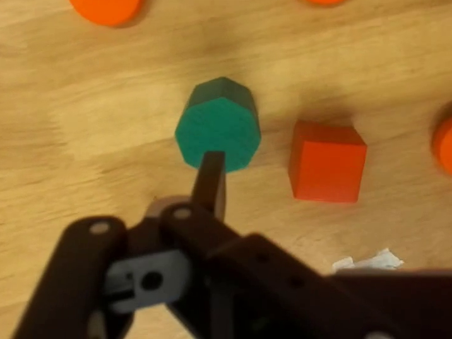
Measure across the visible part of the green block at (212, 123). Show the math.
Real span ≈ 3.7 cm
Endpoints: (183, 111), (259, 143)
Span in pixels = √((259 - 183)² + (143 - 111)²) = 82 px
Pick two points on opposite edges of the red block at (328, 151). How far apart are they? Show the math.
Real span ≈ 4.1 cm
Endpoints: (323, 202), (331, 123)
Span in pixels = √((331 - 323)² + (202 - 123)²) = 79 px
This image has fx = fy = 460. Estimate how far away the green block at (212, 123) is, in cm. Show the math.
Distance from the camera = focal length · real span / span in pixels = 460 · 3.7 / 82 = 20.8 cm
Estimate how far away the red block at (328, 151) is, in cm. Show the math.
Distance from the camera = focal length · real span / span in pixels = 460 · 4.1 / 79 = 23.9 cm
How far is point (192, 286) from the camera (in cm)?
11.6
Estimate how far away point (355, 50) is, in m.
0.240
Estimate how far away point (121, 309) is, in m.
0.109
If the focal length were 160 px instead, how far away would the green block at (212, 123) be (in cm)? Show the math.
Distance from the camera = focal length · real span / span in pixels = 160 · 3.7 / 82 = 7.2 cm
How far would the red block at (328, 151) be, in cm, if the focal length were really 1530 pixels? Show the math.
Distance from the camera = focal length · real span / span in pixels = 1530 · 4.1 / 79 = 79.4 cm
